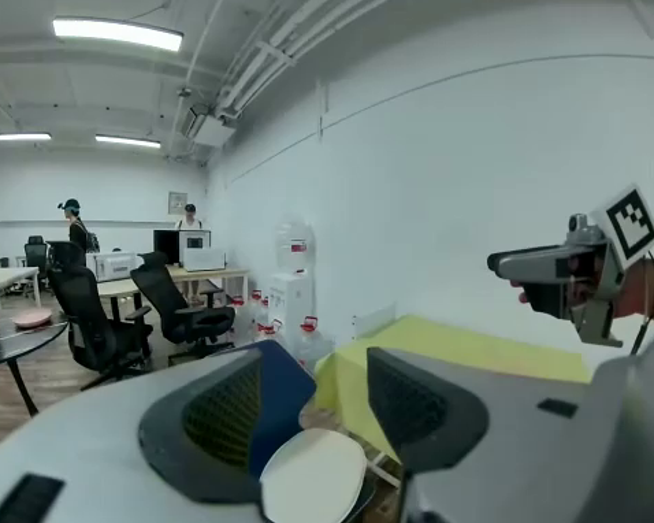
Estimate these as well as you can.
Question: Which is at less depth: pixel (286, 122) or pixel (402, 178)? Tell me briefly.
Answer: Closer: pixel (402, 178)

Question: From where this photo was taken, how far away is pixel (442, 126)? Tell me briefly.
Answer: Somewhere near 98 cm.

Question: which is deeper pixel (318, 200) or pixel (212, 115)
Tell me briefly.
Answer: Pixel (212, 115) is further away.

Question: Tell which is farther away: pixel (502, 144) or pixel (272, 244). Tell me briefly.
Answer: Pixel (272, 244) is the farther one.

